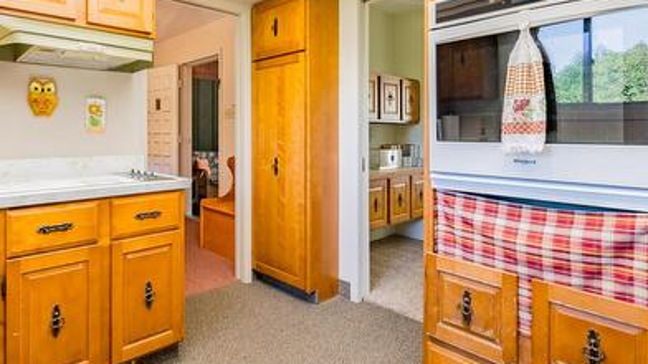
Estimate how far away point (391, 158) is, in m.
4.238
